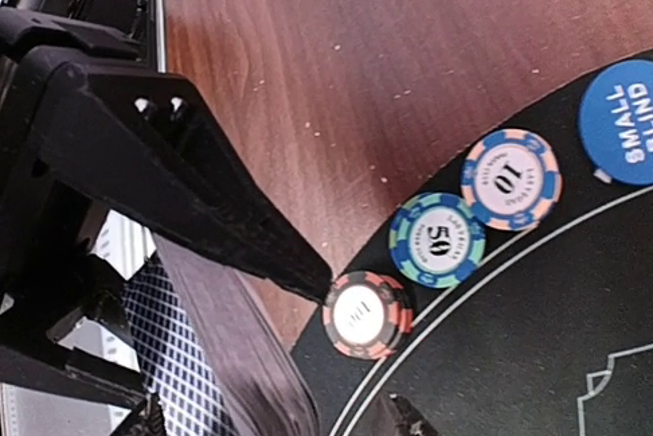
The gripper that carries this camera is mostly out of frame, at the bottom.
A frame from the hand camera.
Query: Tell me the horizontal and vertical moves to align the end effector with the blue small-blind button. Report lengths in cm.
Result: right 13.7; up 5.3
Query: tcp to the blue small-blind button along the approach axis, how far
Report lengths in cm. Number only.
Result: 6.6
